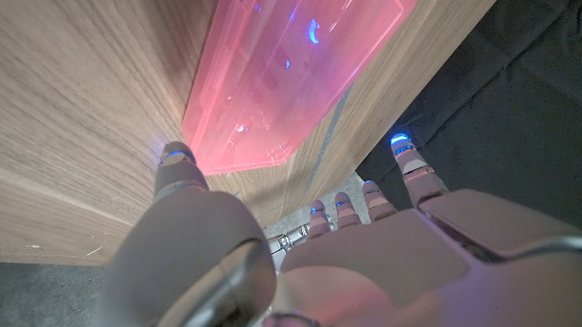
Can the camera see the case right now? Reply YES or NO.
YES
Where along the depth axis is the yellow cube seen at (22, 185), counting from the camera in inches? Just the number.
not in this picture
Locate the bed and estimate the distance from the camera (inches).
not visible
